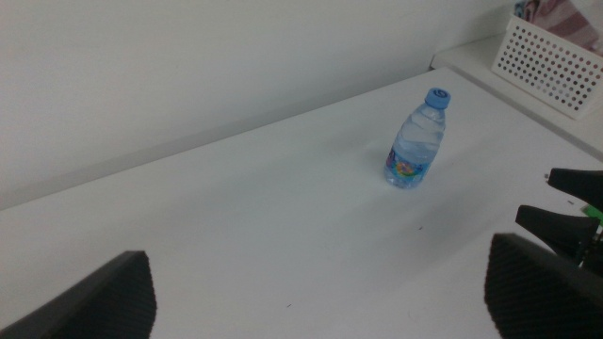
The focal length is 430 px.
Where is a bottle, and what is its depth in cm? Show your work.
Location: (415, 147)
Opposite edges: (400, 128), (438, 147)
Size in pixels = √((438 - 400)² + (147 - 128)²) = 42 px
Real size ≈ 6.1 cm
Depth = focal length · real size / size in pixels = 430 · 6.1 / 42 = 62.5 cm
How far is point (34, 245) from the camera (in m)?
0.521
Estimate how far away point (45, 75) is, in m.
0.528
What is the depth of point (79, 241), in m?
0.533
